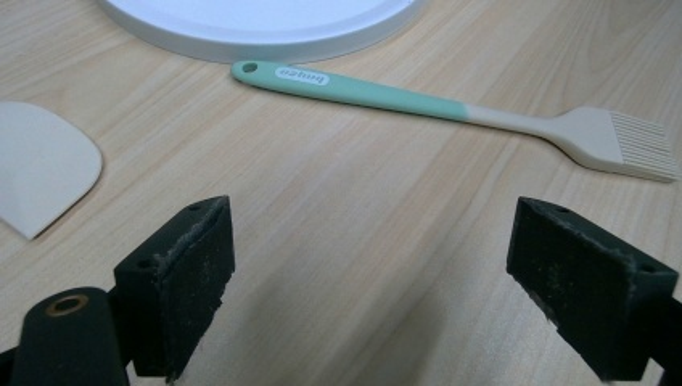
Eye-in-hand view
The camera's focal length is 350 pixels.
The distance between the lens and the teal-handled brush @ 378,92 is 16 cm.
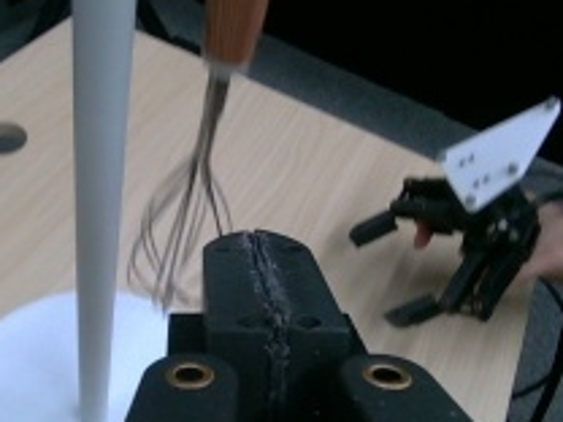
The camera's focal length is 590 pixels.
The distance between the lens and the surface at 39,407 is 38 cm.
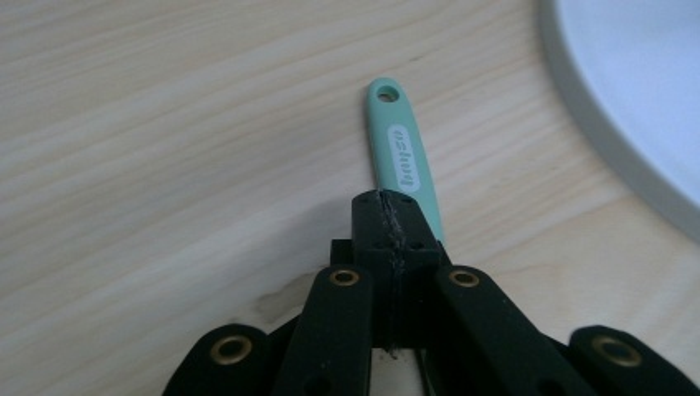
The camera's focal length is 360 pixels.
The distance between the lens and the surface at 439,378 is 7 cm.
